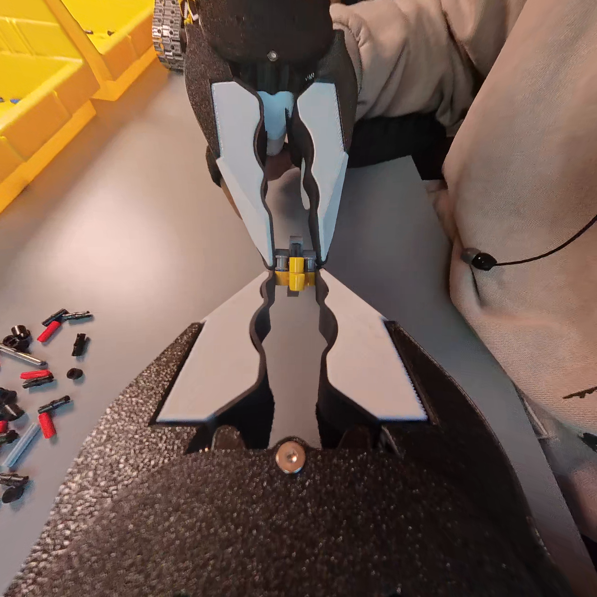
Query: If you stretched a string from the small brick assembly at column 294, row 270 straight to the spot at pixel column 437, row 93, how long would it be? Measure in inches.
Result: 11.0in.
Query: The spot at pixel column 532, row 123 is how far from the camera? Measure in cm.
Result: 15.7cm.
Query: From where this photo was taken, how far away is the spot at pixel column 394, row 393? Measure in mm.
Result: 69mm.
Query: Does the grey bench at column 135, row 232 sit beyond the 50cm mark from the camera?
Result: No.
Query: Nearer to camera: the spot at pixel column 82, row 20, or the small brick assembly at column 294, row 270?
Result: The small brick assembly at column 294, row 270.
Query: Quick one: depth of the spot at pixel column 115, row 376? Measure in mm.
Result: 172mm.
